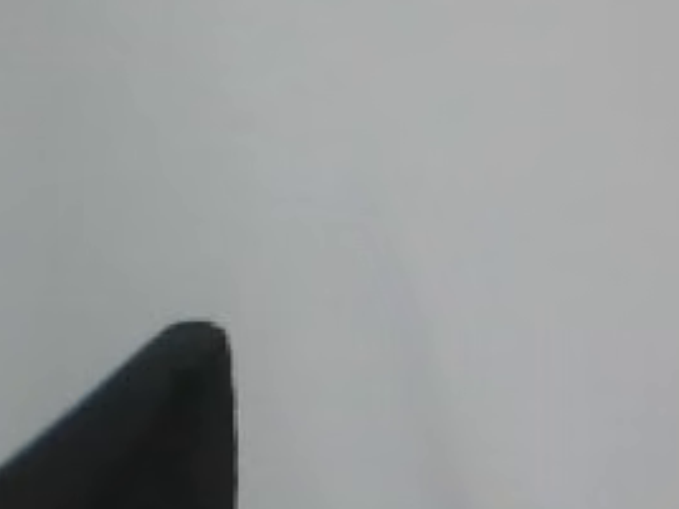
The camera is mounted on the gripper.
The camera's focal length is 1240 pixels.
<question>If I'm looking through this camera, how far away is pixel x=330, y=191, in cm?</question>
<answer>That's 41.7cm.</answer>
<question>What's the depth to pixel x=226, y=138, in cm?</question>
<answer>Approximately 43.6cm.</answer>
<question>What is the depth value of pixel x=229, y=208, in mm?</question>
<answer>About 421mm from the camera.</answer>
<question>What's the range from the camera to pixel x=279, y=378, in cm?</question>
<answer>Somewhere near 38.6cm.</answer>
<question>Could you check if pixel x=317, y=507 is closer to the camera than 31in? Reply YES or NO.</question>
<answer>YES</answer>
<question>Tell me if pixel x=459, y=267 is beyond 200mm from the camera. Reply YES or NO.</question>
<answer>YES</answer>
